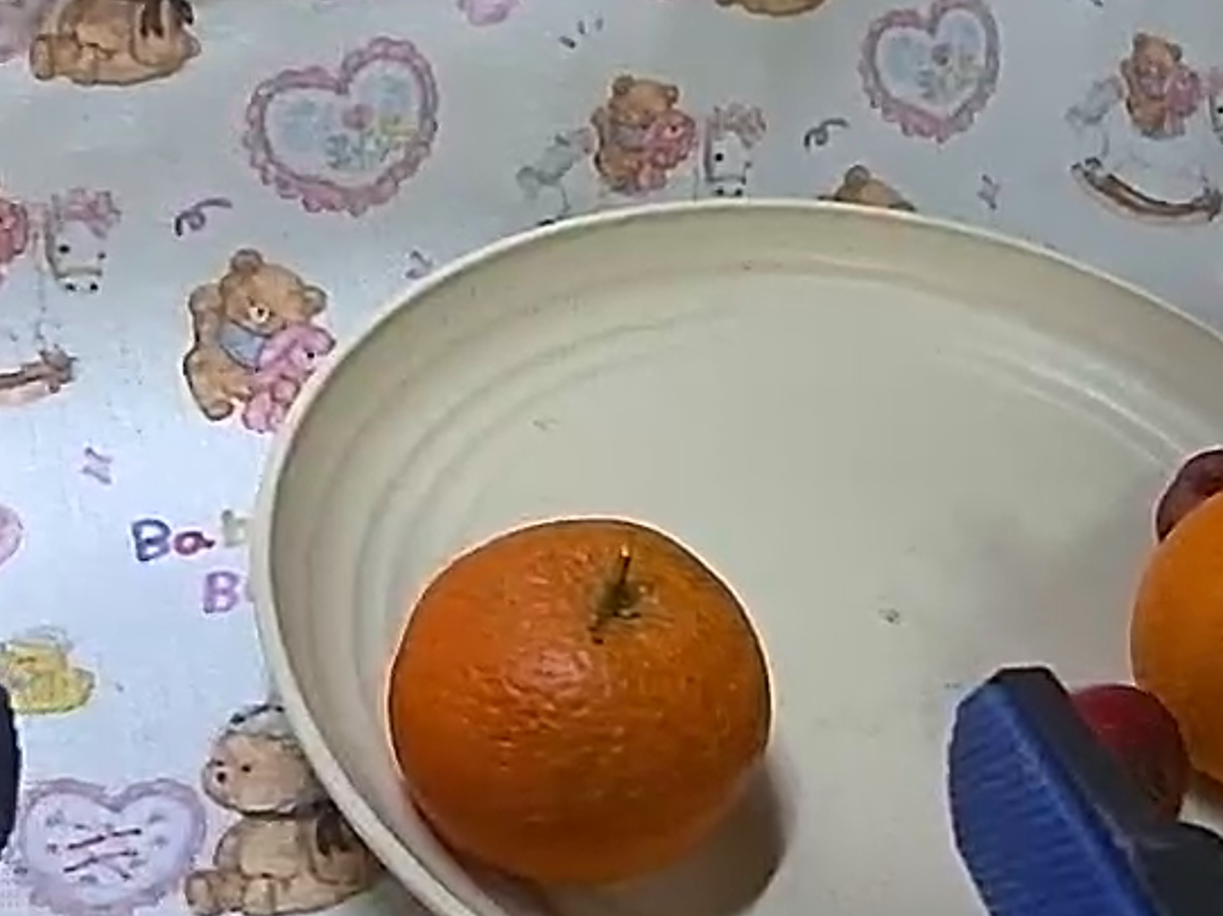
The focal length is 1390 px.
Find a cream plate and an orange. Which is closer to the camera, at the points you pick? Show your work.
Cream plate: at (821, 378), depth ≈ 26.1 cm
Orange: at (577, 700), depth ≈ 15.8 cm
Compare the depths: 15.8 < 26.1
Answer: orange
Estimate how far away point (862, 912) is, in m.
0.169
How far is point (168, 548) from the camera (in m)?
0.231
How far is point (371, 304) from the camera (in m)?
0.267
